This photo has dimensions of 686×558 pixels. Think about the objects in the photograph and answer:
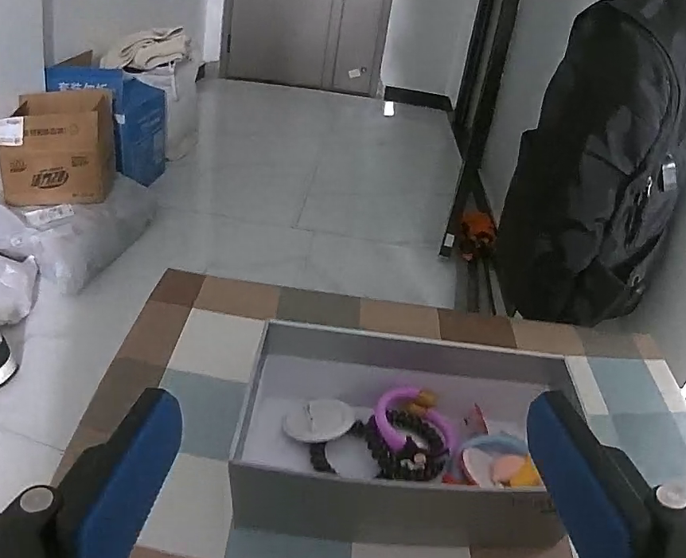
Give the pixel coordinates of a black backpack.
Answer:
[609,174]

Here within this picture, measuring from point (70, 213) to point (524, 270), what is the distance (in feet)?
2.999

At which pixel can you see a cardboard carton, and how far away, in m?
[56,161], 0.921 m

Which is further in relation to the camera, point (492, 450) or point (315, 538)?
point (492, 450)

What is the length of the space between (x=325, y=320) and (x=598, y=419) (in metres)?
0.218

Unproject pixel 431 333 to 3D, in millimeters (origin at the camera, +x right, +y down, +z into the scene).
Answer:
(68, 42, 374)

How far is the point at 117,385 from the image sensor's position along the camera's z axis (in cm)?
28.3

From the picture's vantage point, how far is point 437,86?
2.357 metres

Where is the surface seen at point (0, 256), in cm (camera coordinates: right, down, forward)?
(-72.9, -4.4, 86.0)

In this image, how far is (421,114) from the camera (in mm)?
2321

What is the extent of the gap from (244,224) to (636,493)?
125.4 centimetres

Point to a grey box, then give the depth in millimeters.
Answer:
(392, 493), 195 millimeters

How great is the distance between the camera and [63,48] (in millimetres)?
1127

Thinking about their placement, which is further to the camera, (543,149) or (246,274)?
(246,274)

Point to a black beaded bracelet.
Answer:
[403, 454]

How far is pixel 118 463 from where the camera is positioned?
3.22 inches

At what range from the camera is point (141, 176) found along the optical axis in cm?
127.9

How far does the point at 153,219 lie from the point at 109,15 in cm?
75.9

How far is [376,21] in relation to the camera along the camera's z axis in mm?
2189

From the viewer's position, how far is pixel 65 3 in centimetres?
106.0
